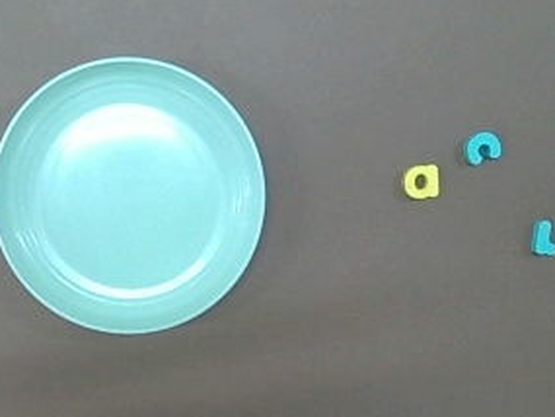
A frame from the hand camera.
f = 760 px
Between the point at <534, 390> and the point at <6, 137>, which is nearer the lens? the point at <6, 137>
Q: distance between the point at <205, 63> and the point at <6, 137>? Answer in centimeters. ~15.4 cm
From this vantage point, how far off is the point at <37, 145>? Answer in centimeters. ~53.7 cm
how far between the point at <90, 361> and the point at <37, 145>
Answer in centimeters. ~16.9 cm
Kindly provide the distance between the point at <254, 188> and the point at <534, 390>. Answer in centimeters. ~27.7 cm
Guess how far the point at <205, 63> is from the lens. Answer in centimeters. ~56.5 cm
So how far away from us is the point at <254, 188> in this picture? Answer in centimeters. ~55.1 cm
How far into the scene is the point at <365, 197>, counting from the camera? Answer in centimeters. ~58.9 cm
